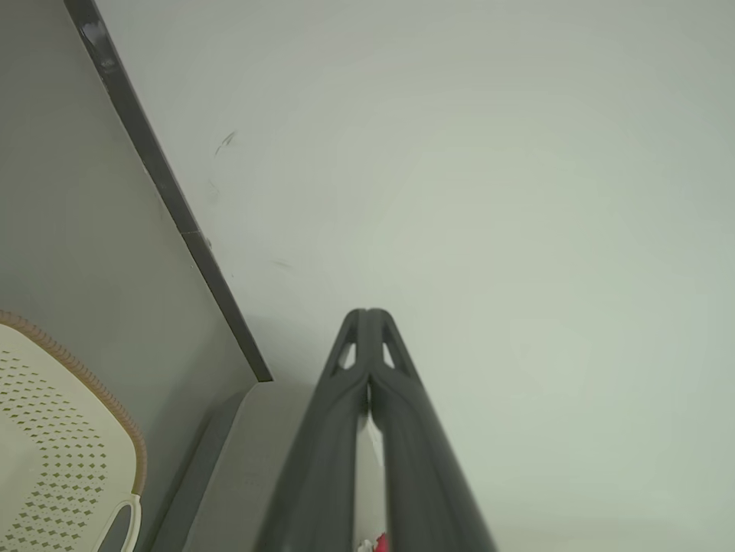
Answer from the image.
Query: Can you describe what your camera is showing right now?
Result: My gripper's grey fingers point toward a plain pale wall with a dark strip running along the floor's edge, and part of a cream basket with holes sits at the lower left.
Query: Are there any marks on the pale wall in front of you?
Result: Yes, a few small scuffs.
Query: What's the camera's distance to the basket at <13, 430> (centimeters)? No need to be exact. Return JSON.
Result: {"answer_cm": 40}
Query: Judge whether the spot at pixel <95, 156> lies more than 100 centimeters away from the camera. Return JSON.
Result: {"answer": false}
